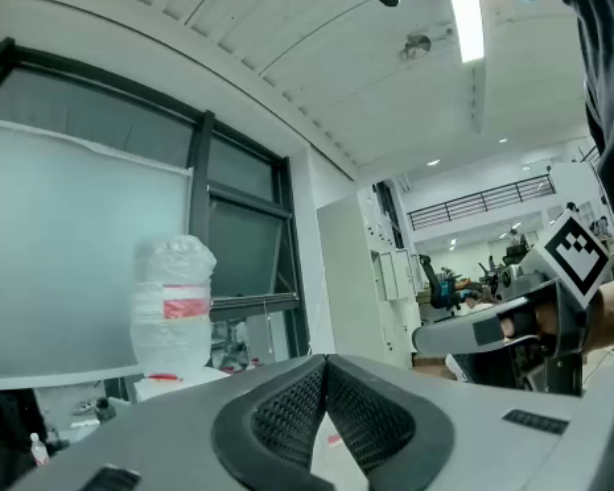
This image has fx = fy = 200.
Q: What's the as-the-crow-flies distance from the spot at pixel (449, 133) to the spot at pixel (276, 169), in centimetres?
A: 270.8cm
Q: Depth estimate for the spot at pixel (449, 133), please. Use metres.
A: 2.455m
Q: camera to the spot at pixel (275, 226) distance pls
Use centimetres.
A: 212.4cm
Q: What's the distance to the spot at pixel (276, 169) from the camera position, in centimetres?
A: 240.8cm
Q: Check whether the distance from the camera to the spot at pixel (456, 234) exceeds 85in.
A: yes
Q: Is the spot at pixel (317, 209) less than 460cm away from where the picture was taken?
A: yes
